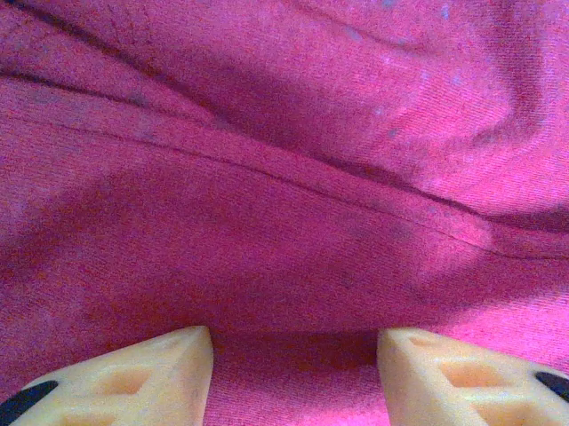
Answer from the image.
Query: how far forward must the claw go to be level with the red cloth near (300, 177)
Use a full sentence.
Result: Counting only the direction the gripper points, the red cloth near (300, 177) is ahead of the jaw tips by 1.9 centimetres.
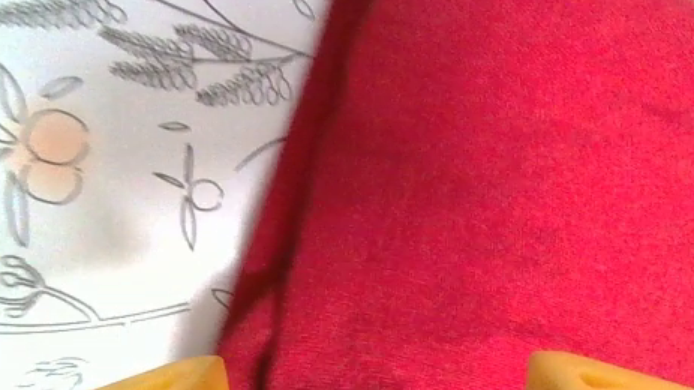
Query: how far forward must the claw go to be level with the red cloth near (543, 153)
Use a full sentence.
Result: Counting only the direction the gripper points, the red cloth near (543, 153) is ahead of the jaw tips by 6.7 centimetres.
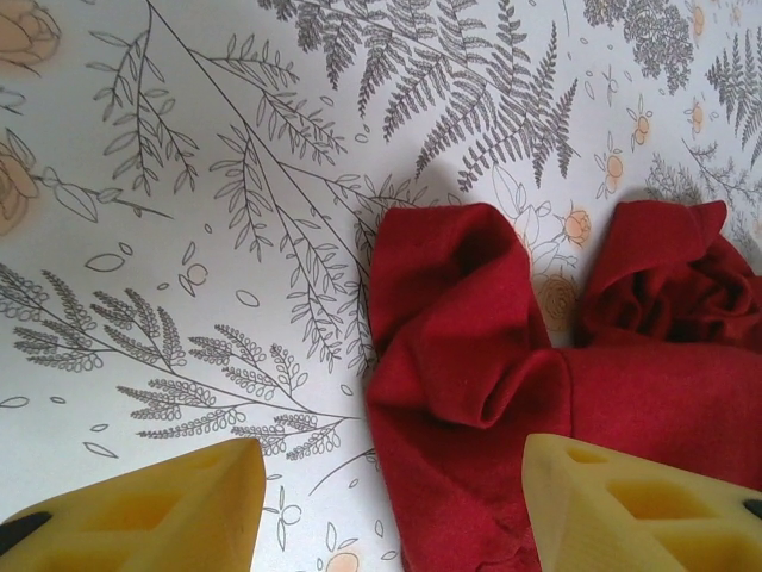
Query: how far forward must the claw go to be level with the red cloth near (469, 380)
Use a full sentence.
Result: Counting only the direction the gripper points, the red cloth near (469, 380) is ahead of the jaw tips by 4.6 centimetres.
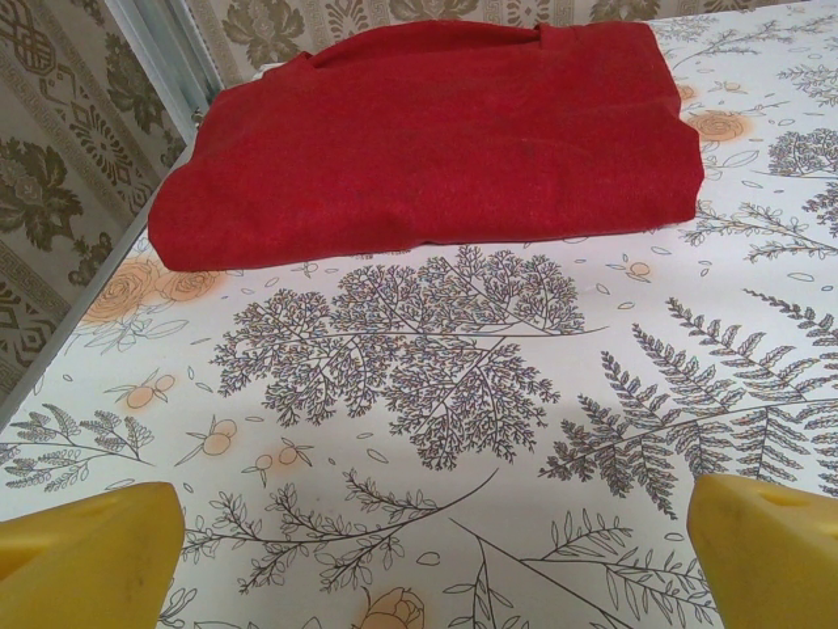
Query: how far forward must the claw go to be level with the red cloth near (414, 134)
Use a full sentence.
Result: Counting only the direction the gripper points, the red cloth near (414, 134) is ahead of the jaw tips by 18.2 centimetres.
